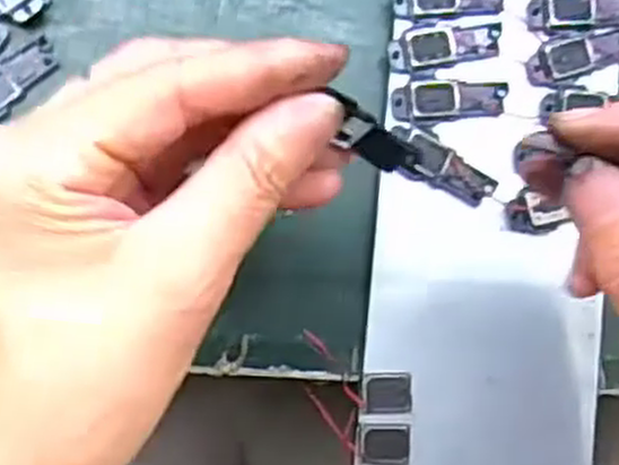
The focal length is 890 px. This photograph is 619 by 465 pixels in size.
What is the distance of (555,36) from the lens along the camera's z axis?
0.310m

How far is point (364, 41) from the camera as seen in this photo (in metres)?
0.309

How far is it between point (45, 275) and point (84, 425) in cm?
3.5

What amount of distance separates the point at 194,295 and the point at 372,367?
10.6 cm

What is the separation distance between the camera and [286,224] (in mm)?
305

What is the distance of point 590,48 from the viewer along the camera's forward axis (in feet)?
1.013

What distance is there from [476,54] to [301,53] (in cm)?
11.1

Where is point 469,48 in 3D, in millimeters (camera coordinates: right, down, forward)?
(55, -64, 308)

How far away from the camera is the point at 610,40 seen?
31.0 cm

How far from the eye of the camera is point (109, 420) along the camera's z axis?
204mm

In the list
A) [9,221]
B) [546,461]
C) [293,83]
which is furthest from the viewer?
[546,461]

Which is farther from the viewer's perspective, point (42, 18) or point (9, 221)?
point (42, 18)

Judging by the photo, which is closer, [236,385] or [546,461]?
[546,461]

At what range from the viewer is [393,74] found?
0.305m

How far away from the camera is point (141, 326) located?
0.205 meters

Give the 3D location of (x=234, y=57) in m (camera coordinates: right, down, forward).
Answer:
(-0.018, -0.042, 0.212)

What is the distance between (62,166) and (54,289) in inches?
1.08

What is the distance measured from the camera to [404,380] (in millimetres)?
297

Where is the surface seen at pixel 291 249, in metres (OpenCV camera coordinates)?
(-0.006, 0.006, 0.304)

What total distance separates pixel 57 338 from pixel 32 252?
0.066 feet

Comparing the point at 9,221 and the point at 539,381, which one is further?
the point at 539,381

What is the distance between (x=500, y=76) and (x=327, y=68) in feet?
0.346

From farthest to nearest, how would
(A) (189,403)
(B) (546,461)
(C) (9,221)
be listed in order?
(A) (189,403), (B) (546,461), (C) (9,221)
